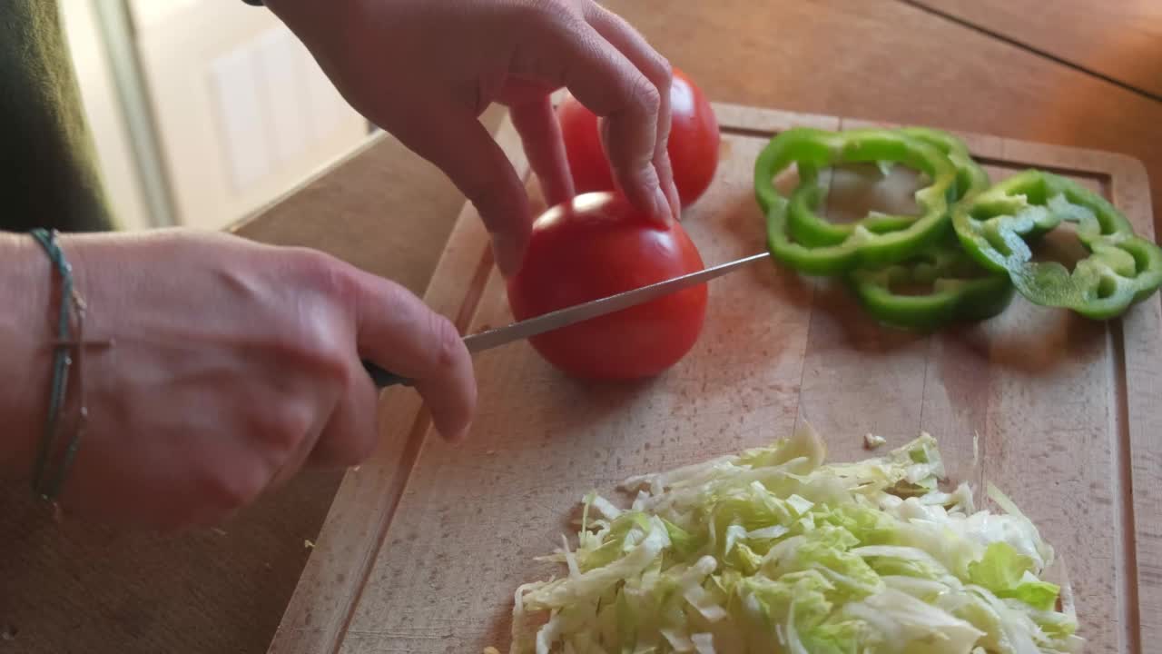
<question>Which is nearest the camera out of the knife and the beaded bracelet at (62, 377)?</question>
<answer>The beaded bracelet.</answer>
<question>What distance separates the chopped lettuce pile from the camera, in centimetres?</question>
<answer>Around 51.3 centimeters.</answer>
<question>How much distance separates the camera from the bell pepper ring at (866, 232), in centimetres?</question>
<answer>Around 64.5 centimeters.</answer>
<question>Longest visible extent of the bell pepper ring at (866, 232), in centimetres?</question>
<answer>Around 8.3 centimeters.</answer>
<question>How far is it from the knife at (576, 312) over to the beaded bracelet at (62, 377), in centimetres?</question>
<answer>Around 19.8 centimeters.</answer>
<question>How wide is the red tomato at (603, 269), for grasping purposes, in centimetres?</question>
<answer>Around 7.4 centimeters.</answer>
